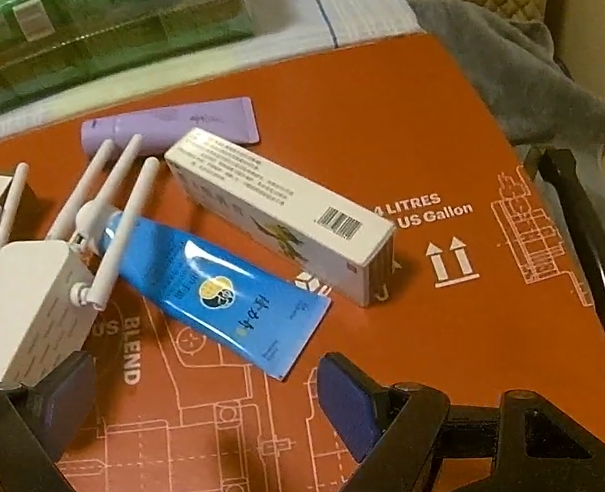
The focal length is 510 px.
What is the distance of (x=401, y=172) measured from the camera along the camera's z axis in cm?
29.2

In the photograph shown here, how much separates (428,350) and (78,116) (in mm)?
299

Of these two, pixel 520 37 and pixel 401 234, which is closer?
pixel 401 234

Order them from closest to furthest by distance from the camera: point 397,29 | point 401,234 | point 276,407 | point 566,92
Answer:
point 276,407
point 401,234
point 397,29
point 566,92

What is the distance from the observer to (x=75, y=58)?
35.1 centimetres

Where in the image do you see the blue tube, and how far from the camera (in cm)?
[221, 292], 24.9 cm

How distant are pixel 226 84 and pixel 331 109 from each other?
8.1 centimetres

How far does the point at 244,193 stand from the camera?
24.5 cm

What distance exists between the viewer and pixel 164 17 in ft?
1.123

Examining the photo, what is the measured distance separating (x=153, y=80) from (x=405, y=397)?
0.336 meters

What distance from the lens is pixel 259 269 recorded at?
256 mm

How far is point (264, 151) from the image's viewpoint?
314 mm

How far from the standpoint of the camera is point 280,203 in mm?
239

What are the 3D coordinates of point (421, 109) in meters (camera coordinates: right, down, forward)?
(0.078, -0.085, 0.319)

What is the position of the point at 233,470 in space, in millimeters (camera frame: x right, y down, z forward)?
(-27, 97, 210)

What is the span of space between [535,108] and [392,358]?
52.1 cm

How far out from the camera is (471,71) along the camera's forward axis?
611mm

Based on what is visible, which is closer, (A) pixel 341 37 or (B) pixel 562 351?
(B) pixel 562 351
